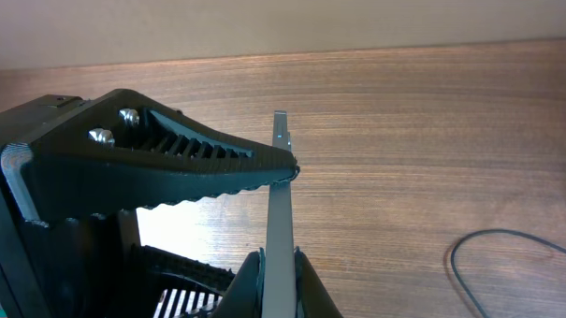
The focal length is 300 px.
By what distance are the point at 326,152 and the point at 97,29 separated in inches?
18.93

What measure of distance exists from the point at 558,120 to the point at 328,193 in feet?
1.226

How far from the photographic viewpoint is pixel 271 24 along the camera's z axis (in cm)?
53.0

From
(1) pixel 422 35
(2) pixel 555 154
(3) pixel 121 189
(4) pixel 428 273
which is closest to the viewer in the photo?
(3) pixel 121 189

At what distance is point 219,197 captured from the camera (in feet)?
1.604

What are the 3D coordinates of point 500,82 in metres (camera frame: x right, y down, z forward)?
(0.367, -0.128, 0.511)

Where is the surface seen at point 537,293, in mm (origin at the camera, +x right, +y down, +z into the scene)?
(319, 168, 385)

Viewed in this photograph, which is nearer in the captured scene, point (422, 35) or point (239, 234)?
point (239, 234)

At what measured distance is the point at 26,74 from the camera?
0.663m

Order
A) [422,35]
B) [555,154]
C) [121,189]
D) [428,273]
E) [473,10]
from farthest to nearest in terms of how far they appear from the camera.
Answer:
[422,35]
[473,10]
[555,154]
[428,273]
[121,189]

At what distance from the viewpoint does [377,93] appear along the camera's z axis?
0.531m

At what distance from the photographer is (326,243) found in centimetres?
44.0

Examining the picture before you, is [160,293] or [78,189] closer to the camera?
[78,189]

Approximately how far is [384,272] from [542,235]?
0.216 metres

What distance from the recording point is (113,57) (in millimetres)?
628

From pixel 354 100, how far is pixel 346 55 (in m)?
0.102

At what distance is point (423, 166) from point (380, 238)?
0.435 feet

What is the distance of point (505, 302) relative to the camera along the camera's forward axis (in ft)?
1.261

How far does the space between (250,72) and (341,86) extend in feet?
0.583

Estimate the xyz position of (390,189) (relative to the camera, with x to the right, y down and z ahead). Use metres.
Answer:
(0.162, 0.046, 0.460)

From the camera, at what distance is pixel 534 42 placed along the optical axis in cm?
53.5

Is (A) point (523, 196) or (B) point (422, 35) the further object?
(B) point (422, 35)

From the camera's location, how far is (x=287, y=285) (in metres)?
0.074
